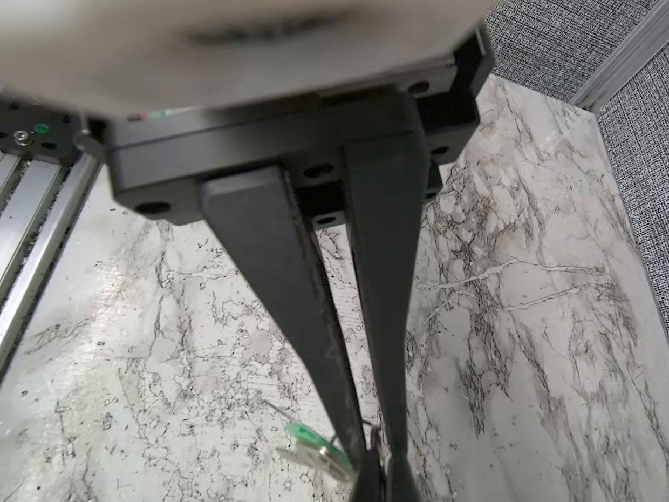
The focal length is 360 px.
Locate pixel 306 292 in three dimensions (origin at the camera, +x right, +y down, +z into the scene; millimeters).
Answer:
(-6, 9, 87)

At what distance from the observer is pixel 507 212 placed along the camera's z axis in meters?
0.48

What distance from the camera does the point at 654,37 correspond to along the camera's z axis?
565 millimetres

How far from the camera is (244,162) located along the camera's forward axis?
8.3 cm

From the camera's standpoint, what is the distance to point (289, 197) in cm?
8.4

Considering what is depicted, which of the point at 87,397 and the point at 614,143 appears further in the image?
the point at 614,143

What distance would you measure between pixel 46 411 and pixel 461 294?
37.1cm

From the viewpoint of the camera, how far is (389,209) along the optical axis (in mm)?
85

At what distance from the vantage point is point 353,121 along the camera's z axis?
0.274ft

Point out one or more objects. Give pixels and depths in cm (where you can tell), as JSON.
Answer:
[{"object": "marble table", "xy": [109, 346], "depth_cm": 31.1}, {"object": "green-tagged key", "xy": [315, 446]}]

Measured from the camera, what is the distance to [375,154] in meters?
0.08

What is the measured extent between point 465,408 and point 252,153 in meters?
0.34

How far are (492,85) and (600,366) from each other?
45.0 centimetres

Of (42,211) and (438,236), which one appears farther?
(438,236)

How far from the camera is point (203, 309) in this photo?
338mm

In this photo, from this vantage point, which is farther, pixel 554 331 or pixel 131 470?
pixel 554 331

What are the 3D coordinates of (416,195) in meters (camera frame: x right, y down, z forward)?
(0.020, -0.012, 0.084)

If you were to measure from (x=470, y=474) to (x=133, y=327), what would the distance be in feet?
1.04
